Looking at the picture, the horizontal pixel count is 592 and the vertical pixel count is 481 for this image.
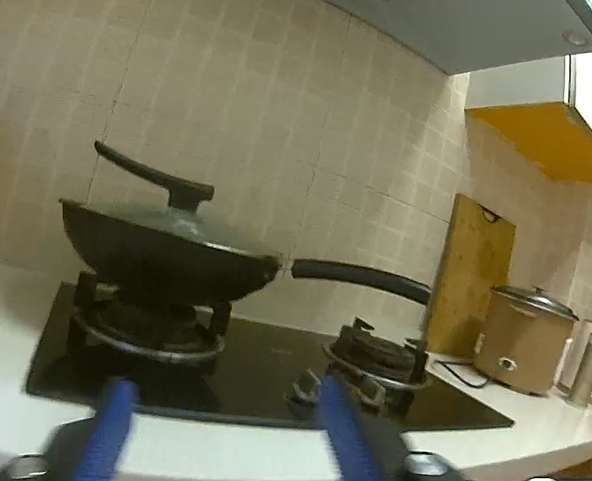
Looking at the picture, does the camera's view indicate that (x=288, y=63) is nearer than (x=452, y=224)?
Yes

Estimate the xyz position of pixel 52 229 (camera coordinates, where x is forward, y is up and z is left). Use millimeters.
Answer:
(732, 29, 471)

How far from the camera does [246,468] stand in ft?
1.03

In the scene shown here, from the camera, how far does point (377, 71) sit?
1.01 metres

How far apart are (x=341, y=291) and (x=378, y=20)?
69.6 cm

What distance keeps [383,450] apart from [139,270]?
0.43 metres

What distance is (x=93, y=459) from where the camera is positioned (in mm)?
77

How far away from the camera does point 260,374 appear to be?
0.54 metres

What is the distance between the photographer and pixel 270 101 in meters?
0.90

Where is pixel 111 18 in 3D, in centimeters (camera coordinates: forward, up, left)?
(72.9, 47.0, 35.6)

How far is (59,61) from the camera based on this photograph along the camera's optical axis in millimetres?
696

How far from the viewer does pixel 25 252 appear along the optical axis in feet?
2.33

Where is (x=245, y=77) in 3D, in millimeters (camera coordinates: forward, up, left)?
(870, 354, 99)

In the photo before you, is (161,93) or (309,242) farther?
(309,242)

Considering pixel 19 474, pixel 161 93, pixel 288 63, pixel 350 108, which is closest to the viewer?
pixel 19 474

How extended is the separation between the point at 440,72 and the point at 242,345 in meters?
0.94

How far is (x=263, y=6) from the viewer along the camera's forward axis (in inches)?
34.13

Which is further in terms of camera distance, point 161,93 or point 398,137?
point 398,137

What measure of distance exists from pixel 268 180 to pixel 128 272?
1.638 feet

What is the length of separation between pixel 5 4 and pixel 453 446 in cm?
110.3

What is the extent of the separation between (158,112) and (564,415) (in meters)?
1.13

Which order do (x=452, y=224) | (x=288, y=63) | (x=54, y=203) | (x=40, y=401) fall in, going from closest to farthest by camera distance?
(x=40, y=401) → (x=54, y=203) → (x=288, y=63) → (x=452, y=224)

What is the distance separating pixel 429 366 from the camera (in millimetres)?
949
